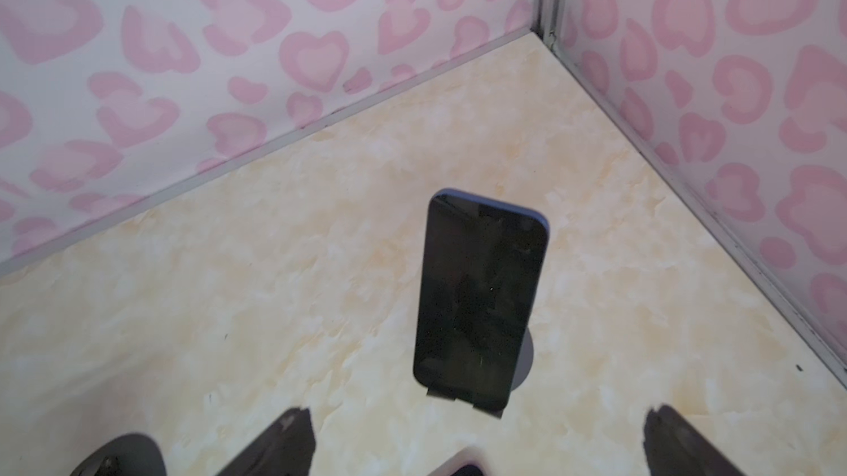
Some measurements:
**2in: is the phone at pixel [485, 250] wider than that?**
yes

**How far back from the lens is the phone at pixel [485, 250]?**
It's roughly 21.9cm from the lens.

